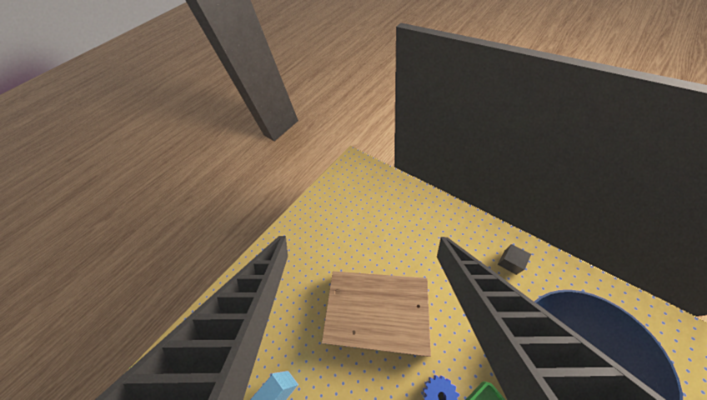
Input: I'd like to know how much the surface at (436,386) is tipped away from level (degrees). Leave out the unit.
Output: 0
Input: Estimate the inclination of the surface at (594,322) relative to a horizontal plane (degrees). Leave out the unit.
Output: 40
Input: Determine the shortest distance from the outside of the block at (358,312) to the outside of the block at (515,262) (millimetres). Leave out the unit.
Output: 133
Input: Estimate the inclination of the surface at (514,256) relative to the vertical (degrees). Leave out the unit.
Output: 90
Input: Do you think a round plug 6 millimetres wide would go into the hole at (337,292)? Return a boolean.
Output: true
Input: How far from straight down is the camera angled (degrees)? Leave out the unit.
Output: 33
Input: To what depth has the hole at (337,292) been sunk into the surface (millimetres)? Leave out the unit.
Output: 3
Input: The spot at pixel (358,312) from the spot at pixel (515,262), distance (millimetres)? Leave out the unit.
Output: 274
